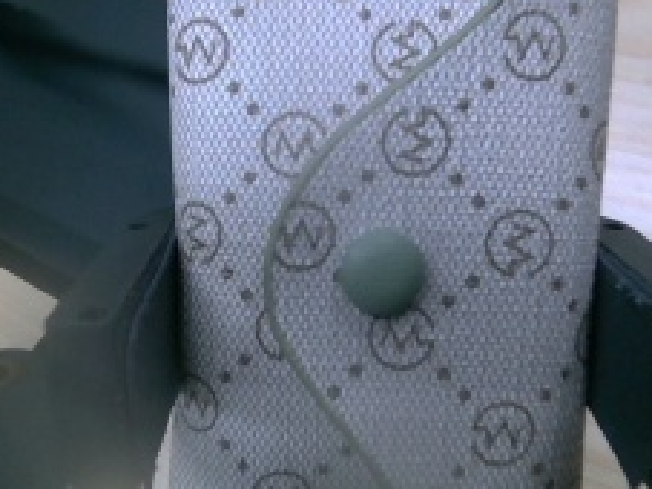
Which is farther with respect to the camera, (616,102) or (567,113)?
(616,102)

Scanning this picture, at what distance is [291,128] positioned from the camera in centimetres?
7.7

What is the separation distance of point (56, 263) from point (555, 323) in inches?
8.92

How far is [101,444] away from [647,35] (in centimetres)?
20.1

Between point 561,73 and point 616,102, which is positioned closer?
point 561,73

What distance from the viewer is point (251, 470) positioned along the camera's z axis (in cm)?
8.5

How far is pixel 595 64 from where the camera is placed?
0.075 meters

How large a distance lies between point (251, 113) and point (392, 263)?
0.025 m

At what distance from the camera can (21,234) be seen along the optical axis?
0.875ft

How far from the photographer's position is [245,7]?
75 mm

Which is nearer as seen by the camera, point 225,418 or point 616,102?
point 225,418

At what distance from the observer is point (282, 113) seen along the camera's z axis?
0.077m

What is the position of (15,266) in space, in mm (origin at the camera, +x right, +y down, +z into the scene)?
(-127, 9, 252)

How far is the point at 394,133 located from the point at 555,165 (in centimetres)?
2.0

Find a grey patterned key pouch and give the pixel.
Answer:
(394,268)

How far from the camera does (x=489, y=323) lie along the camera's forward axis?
0.080 meters

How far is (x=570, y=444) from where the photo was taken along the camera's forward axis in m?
0.084

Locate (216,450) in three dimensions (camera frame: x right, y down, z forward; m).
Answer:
(-0.015, 0.028, 0.086)
